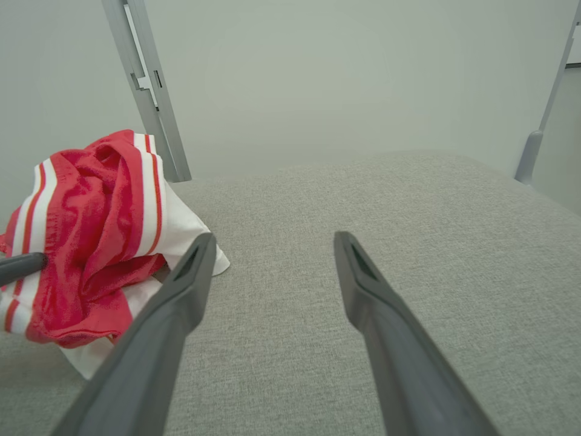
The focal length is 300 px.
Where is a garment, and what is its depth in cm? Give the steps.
Location: (94, 236)
Endpoints: (13, 333), (158, 155)
Apparent size = sqrt((158 - 13)**2 + (333 - 155)**2) = 230 px
Real size ~ 14.6 cm
Distance = focal length * real size / apparent size = 300 * 14.6 / 230 = 19.0 cm
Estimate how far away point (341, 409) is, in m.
0.172
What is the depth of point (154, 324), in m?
0.072
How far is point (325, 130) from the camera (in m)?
0.749
